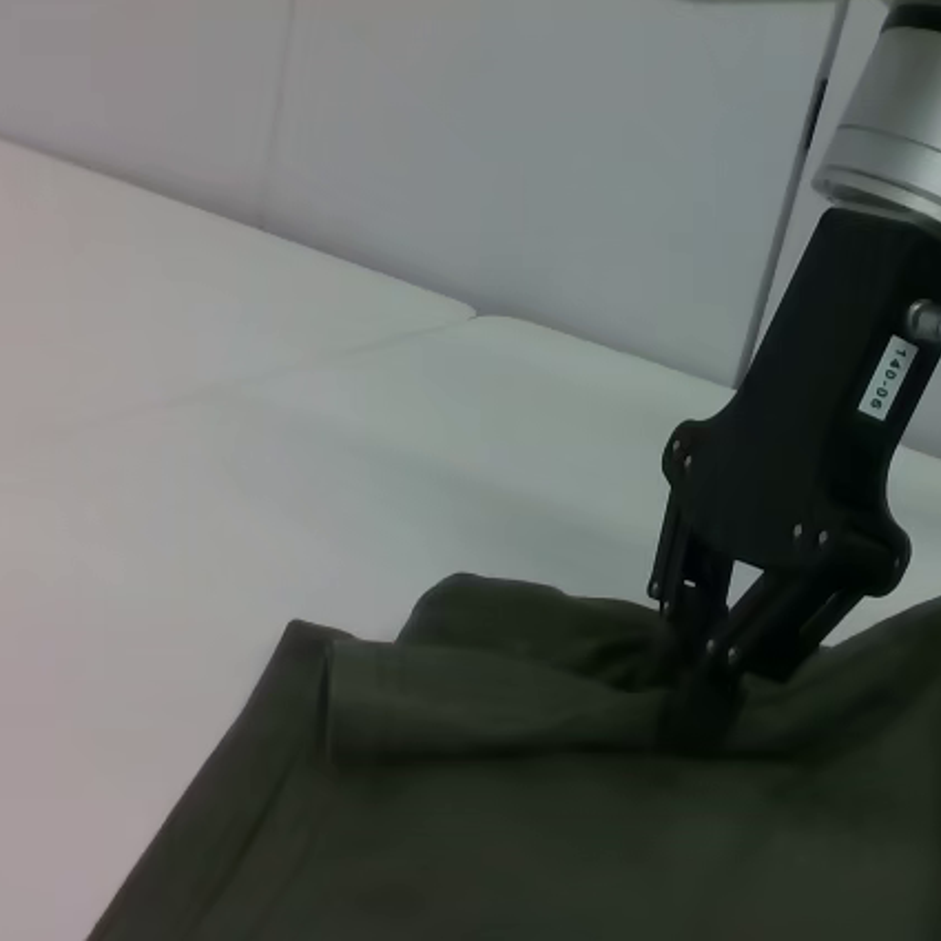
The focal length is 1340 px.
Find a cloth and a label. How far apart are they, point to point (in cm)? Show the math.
Cloth: pixel (461, 780), depth: about 38.4 cm
Label: pixel (884, 386), depth: about 34.9 cm
Difference in the image plane: about 15.9 cm
Depth difference = 38.4 - 34.9 = 3.5 cm
Distance = sqrt(difference in the image plane^2 + depth difference^2) = sqrt(15.9^2 + 3.5^2) = 16.3 cm
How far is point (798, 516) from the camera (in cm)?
35.0
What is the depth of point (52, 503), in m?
0.49
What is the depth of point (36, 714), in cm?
37.4
